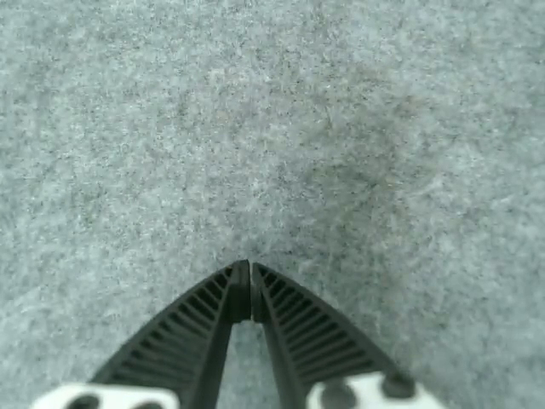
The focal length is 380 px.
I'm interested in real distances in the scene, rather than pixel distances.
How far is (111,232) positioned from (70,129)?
0.051m

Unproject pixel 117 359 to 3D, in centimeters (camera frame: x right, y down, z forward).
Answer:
(-3.3, 3.3, 8.4)

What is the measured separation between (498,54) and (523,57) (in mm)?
13

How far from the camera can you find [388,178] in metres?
0.170

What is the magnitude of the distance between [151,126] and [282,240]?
7.7 cm

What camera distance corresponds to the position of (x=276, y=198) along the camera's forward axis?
164mm

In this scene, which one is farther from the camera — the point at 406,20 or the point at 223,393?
the point at 406,20

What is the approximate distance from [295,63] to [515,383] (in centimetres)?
16.4

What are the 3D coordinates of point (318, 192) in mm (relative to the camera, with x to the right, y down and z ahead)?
(20, -5, 166)

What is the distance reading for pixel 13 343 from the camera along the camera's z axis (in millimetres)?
142

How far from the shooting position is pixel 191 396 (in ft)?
0.237

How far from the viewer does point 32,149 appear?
16.5 centimetres

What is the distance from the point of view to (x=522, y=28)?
0.197 meters

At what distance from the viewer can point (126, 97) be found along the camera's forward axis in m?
0.174

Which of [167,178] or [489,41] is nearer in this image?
[167,178]

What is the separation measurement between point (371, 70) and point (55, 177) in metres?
0.150

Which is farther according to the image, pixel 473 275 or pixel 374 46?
pixel 374 46

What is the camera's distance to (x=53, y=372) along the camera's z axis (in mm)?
140

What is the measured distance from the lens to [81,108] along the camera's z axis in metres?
0.171

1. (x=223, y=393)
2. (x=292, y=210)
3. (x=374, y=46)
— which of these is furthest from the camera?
(x=374, y=46)

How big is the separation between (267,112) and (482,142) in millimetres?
99

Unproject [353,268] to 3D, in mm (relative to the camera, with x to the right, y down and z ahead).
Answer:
(34, 26, 158)

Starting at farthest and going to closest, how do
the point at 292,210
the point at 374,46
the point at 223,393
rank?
the point at 374,46, the point at 292,210, the point at 223,393
